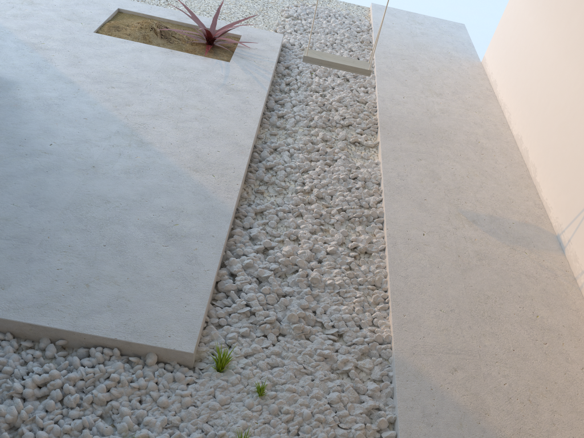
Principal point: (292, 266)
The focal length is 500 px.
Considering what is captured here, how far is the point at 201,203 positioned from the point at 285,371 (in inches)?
39.8

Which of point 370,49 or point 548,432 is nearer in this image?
point 548,432

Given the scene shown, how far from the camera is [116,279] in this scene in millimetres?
2128

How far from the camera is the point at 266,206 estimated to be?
2.76 m

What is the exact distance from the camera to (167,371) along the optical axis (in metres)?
1.98

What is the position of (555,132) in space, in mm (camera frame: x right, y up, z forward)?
(1723, 877, 3297)

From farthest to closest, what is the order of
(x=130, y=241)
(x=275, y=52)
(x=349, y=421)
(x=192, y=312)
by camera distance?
(x=275, y=52) > (x=130, y=241) > (x=192, y=312) > (x=349, y=421)

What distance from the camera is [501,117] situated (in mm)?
4096

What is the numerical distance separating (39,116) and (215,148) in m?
1.00

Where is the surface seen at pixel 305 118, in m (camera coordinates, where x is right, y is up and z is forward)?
(0.10, 1.05, 3.58)

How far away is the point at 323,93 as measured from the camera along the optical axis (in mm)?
3868

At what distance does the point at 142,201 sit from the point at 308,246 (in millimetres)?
861

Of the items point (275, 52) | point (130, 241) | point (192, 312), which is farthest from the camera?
point (275, 52)

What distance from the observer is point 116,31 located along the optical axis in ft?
12.5

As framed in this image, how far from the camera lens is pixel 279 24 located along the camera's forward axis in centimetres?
471

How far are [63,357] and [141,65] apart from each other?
234cm

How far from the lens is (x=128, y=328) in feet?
6.46

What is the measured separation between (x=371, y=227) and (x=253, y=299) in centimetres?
94

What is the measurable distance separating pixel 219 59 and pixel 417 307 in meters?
2.54

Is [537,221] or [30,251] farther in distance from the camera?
[537,221]

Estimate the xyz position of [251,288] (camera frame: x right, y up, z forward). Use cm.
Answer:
(-19, -10, 229)

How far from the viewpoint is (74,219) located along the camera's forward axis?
7.65 feet
